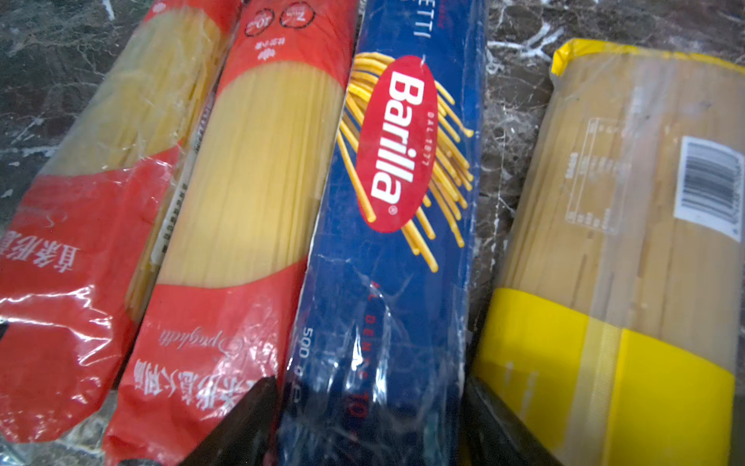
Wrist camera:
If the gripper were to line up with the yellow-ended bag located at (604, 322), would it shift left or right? right
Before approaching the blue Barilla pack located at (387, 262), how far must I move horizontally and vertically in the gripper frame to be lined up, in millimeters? 8mm to the right; 38mm up
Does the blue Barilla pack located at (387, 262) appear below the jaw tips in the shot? no
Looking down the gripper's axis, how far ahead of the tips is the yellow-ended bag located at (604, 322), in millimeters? 10mm
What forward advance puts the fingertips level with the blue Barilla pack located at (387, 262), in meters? 0.019m
